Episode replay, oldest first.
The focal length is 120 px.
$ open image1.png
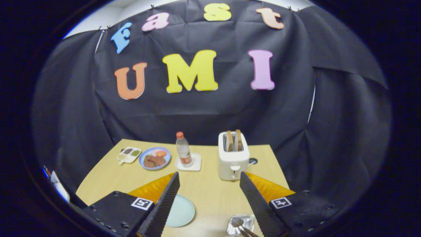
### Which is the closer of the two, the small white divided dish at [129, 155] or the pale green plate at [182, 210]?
The pale green plate sits closer.

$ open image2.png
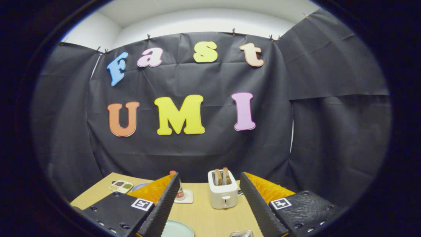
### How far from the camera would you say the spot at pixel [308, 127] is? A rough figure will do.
Close to 0.65 metres.

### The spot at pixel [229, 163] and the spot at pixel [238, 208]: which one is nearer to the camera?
Should be the spot at pixel [238, 208].

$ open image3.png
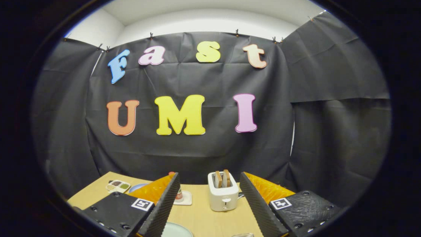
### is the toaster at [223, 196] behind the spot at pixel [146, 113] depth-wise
no

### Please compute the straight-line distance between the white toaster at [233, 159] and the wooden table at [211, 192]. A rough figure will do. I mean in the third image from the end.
Around 0.20 metres.

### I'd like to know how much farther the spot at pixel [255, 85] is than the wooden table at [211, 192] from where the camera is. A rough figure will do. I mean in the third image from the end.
I'd say 0.28 metres.

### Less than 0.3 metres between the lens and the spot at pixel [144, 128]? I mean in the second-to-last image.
no

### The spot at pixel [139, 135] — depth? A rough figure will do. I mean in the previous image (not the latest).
Approximately 0.80 metres.

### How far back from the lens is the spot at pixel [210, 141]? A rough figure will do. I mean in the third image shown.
About 0.82 metres.

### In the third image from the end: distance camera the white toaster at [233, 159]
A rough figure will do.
Approximately 0.43 metres.

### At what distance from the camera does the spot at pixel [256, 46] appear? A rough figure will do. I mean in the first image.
It's roughly 0.62 metres from the lens.

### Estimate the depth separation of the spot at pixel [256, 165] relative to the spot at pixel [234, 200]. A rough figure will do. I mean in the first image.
Around 0.19 metres deeper.

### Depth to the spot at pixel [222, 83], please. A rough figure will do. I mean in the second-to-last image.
Roughly 0.88 metres from the viewpoint.

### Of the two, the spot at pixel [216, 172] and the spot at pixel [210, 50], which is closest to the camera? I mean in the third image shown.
That would be the spot at pixel [216, 172].

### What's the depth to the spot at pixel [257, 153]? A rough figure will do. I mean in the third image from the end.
That's 0.66 metres.

